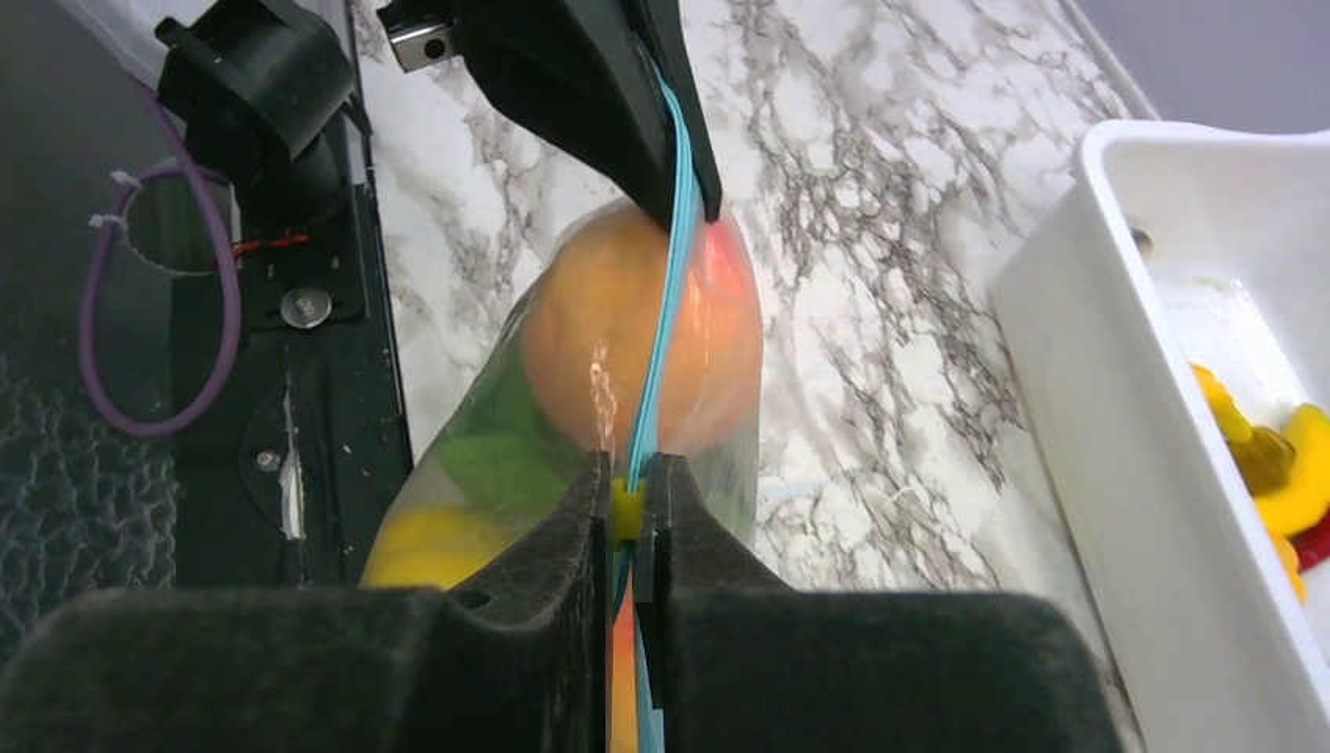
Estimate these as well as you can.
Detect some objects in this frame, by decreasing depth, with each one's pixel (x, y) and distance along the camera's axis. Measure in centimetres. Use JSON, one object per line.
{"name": "white plastic bin", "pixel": [1172, 245], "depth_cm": 53.7}
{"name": "yellow banana", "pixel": [1233, 425], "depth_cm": 46.7}
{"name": "orange round fruit", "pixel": [587, 334], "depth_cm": 17.3}

